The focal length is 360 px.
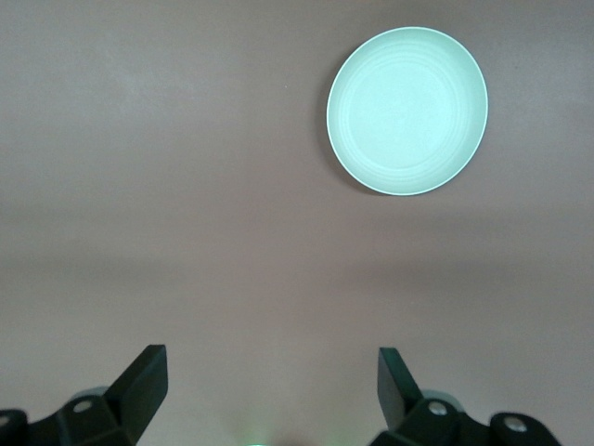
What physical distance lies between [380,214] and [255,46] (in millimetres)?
302

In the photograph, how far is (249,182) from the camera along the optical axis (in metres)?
0.55

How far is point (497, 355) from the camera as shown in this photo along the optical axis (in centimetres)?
60.8

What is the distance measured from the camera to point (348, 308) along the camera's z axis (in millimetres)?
592

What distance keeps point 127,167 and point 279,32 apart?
0.30 m

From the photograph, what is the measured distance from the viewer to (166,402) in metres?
0.64

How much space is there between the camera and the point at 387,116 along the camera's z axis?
51.4 cm

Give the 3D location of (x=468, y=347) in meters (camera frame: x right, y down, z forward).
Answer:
(0.286, 0.208, 0.605)

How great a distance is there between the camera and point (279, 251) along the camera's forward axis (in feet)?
1.87

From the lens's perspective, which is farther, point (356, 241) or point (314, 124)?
point (356, 241)

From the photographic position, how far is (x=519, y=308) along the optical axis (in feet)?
1.93

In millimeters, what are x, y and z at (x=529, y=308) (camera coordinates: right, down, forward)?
(381, 140, 589)

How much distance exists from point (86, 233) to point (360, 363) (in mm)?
497

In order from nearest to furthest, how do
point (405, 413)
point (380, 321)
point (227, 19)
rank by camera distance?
point (405, 413)
point (227, 19)
point (380, 321)

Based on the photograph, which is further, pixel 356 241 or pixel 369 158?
pixel 356 241

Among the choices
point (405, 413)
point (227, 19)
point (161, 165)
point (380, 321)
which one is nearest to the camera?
point (405, 413)

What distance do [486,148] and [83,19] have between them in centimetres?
59.9

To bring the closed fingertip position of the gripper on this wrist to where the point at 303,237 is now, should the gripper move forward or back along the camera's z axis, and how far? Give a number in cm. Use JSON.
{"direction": "forward", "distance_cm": 40.1}

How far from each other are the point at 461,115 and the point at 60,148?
58.9cm

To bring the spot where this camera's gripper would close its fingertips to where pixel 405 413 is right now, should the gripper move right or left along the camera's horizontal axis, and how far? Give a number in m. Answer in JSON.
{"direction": "right", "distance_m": 0.044}

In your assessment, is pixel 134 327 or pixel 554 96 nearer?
pixel 554 96

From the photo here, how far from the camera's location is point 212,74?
0.51m

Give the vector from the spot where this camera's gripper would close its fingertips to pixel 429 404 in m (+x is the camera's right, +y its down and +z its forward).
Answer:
(0.049, -0.006, -0.058)

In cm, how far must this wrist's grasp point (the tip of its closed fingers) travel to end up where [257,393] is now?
53.0

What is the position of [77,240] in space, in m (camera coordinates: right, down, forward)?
(-0.352, 0.025, 0.565)

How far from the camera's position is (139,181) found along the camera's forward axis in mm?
543

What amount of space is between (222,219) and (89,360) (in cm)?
35.1
